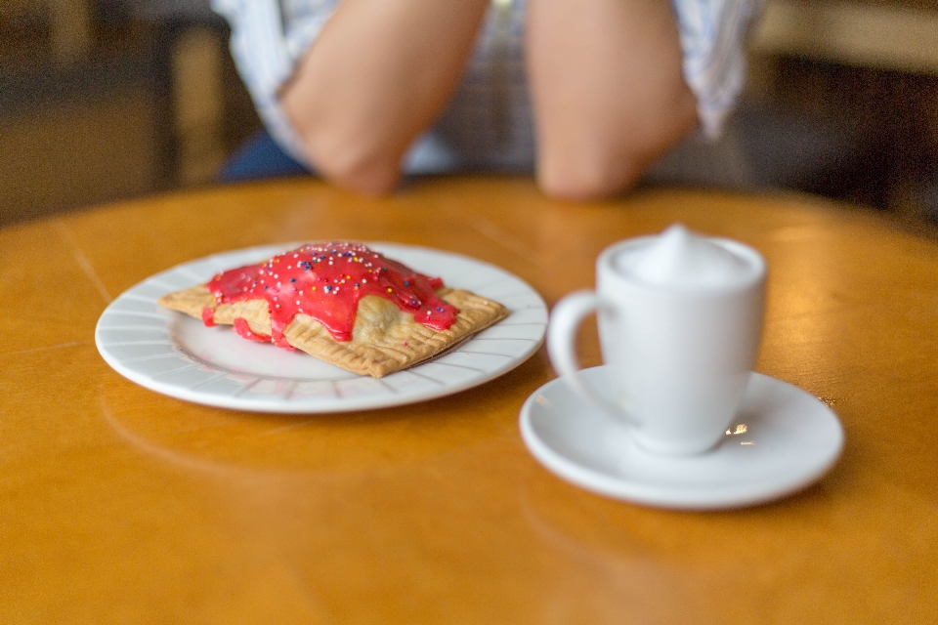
- larger of pair the whipped cream at x=683, y=262 and the pastry at x=341, y=308: The pastry.
- the white espresso cup at x=668, y=334_width: 7.7 cm.
- length (the red icing glaze at x=331, y=288): 11.5 cm.
- closest to lens, the white espresso cup at x=668, y=334 or the pastry at x=341, y=308: The white espresso cup.
- the red icing glaze at x=331, y=288 camera depth: 60.9 cm.
- the red icing glaze at x=331, y=288 → the pastry at x=341, y=308 length: 1.2 cm.
